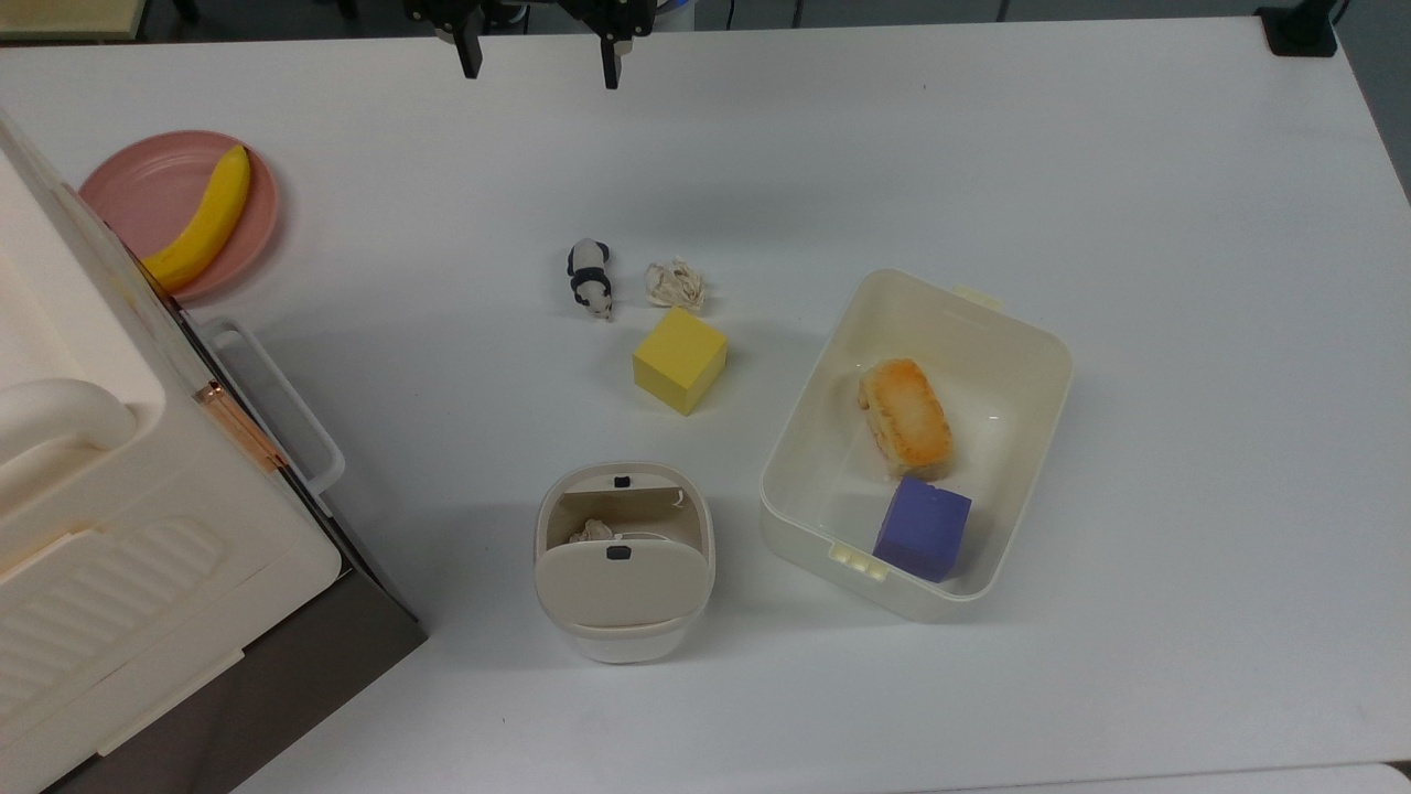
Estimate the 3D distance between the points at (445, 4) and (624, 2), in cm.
11.6
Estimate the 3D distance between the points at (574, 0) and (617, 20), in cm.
3.1
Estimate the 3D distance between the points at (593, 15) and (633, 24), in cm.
2.4
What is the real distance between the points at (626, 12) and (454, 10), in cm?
10.5
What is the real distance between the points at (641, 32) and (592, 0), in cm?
3.3
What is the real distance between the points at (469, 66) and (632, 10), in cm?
12.2
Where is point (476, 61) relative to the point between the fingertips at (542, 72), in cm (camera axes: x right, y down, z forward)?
-4.3, -0.7, -0.2
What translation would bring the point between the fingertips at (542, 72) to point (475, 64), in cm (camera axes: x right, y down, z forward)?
-4.4, -0.5, -0.1
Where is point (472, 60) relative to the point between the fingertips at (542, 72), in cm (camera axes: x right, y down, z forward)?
-4.4, -0.5, -0.8
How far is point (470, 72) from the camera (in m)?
0.632
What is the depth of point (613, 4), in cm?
59.7
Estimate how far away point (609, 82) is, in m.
0.626
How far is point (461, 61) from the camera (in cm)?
62.6
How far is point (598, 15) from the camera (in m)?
0.581
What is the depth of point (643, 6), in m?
0.574
